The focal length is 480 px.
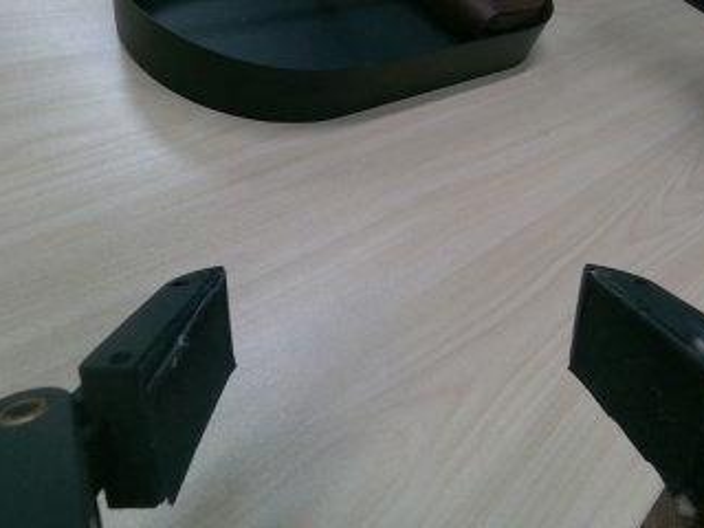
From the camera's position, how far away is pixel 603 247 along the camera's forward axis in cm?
23.7

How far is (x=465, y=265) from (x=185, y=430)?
5.98 inches

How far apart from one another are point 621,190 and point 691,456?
0.24m

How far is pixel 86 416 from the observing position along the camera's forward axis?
0.07m

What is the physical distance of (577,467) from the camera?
16.4cm

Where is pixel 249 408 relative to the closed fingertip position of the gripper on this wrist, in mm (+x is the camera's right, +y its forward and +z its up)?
(-43, 36, -37)

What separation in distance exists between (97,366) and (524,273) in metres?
0.18

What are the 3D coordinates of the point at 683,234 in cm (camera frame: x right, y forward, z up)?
(18.3, 26.1, 1.6)

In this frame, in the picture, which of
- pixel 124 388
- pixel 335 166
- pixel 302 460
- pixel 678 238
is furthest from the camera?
pixel 678 238

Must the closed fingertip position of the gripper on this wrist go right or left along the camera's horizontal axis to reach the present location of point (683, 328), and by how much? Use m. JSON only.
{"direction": "right", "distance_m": 0.040}

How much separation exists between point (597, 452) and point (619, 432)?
0.01 m

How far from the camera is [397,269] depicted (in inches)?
7.68

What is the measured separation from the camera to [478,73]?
0.970ft

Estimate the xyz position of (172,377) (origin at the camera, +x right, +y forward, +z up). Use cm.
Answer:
(-2.7, 7.2, -1.7)

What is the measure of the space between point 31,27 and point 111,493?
0.24 m

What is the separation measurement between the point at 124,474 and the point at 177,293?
0.100 ft

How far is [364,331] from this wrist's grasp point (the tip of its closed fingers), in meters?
0.06

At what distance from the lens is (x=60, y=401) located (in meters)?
0.07

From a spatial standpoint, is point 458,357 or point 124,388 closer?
point 124,388

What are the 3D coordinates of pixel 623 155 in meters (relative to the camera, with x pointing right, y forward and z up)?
(0.168, 0.292, 0.067)

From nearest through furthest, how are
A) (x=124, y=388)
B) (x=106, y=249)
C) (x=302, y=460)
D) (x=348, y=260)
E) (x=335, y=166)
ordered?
(x=124, y=388), (x=302, y=460), (x=106, y=249), (x=348, y=260), (x=335, y=166)

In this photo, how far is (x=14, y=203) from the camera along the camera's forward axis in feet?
0.55

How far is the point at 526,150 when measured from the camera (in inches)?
10.56

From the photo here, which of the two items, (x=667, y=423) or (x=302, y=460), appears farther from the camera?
(x=302, y=460)

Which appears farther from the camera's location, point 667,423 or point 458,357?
point 458,357

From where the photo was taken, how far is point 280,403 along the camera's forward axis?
15.2 centimetres

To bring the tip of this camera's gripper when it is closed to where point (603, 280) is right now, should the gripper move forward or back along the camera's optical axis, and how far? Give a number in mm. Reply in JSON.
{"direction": "back", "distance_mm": 26}
